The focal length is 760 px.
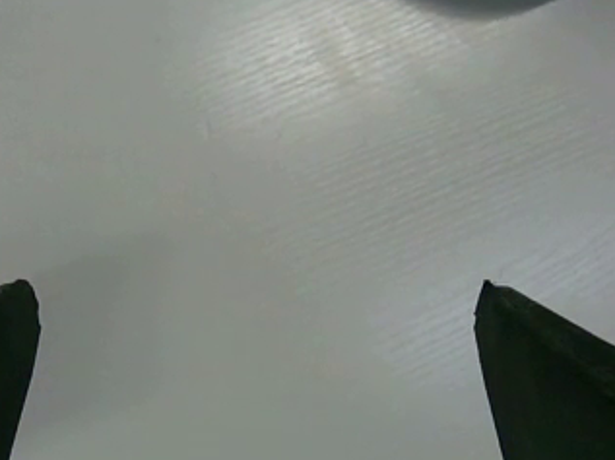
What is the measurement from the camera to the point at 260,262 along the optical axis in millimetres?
333

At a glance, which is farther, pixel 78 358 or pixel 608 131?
pixel 608 131

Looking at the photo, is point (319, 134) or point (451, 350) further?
point (451, 350)

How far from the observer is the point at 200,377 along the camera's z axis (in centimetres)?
33.4

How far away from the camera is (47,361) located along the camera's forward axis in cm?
31.5

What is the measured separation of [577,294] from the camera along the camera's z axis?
379 mm

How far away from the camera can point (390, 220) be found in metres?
0.347

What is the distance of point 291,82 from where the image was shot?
32.4 cm

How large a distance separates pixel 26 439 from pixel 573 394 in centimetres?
27.3

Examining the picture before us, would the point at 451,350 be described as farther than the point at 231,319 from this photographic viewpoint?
Yes

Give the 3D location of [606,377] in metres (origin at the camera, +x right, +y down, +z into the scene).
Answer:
(0.037, 0.018, 0.096)

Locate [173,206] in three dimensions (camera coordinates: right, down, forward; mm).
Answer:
(-56, -10, 319)

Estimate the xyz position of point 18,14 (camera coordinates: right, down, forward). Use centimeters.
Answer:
(-11.3, -8.4, 29.1)

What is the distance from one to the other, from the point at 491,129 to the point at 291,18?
107 mm

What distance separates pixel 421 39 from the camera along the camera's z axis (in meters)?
0.337

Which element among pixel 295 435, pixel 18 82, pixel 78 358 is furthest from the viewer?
pixel 295 435

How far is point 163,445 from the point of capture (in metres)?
0.335

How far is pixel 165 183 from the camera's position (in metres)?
0.316

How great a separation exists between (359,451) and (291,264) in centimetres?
9.7

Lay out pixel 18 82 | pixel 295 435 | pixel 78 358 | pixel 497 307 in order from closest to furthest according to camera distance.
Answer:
1. pixel 497 307
2. pixel 18 82
3. pixel 78 358
4. pixel 295 435

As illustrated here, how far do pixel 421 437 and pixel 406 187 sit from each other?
0.398 feet

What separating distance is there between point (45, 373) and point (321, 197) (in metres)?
0.139

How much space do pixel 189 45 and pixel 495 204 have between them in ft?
0.522
